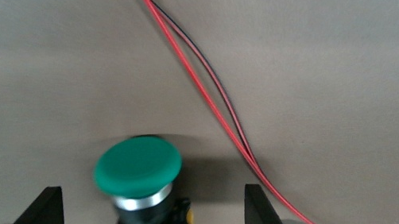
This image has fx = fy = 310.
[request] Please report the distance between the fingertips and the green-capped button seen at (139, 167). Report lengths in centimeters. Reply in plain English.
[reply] Distance from the claw tips to the green-capped button seen at (139, 167) is estimated at 3.6 centimeters.
